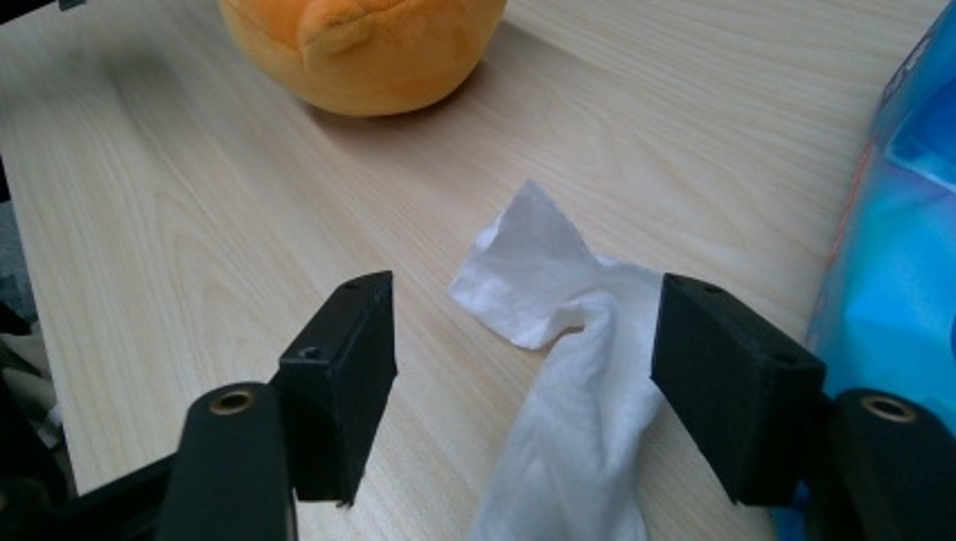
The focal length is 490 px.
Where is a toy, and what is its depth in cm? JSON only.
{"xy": [370, 57], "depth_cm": 20.3}
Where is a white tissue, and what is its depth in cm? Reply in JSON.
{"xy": [542, 289], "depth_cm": 16.4}
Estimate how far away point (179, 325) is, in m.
0.205
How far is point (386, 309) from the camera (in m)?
0.096
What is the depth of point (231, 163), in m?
0.264
